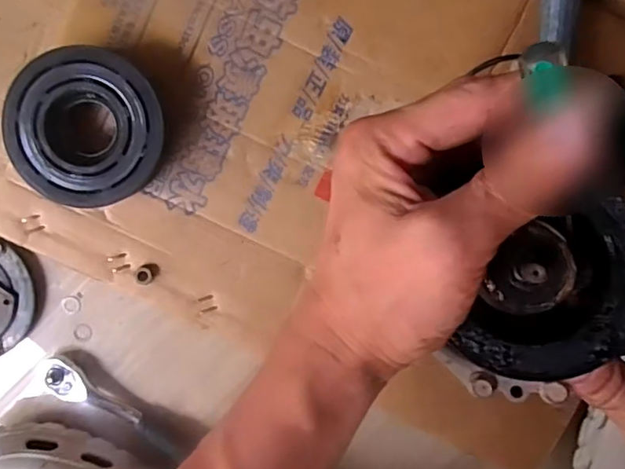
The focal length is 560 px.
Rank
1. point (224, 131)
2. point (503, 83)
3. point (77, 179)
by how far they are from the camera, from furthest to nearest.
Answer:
point (224, 131)
point (77, 179)
point (503, 83)

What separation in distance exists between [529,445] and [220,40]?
1.222 ft

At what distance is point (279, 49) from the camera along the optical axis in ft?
1.237

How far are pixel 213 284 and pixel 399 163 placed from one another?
9.49 inches

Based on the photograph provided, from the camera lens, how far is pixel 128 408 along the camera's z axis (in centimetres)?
42.9

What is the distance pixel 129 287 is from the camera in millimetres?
401

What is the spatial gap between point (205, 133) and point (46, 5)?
13.9 cm

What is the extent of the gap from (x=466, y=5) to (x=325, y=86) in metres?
0.111

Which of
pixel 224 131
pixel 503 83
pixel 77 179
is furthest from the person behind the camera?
pixel 224 131

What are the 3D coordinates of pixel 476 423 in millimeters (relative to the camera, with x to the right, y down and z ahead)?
(122, 140, 432)

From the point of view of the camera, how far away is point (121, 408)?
428 millimetres

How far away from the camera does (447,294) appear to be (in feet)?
0.598

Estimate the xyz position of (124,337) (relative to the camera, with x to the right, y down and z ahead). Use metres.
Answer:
(-0.147, 0.080, 0.429)

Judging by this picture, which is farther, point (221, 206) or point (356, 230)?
point (221, 206)

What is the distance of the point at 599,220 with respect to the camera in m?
0.221

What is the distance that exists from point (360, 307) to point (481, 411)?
0.276 meters

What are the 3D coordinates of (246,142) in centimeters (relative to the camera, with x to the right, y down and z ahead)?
(-4.7, -6.6, 39.1)

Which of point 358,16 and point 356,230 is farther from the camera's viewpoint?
point 358,16

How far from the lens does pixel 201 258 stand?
0.403 metres

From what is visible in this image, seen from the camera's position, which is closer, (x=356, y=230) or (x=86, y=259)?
(x=356, y=230)

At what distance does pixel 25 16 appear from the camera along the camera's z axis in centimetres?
36.7

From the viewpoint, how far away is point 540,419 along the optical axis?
0.424 m

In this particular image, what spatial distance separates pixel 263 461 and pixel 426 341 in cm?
7.0
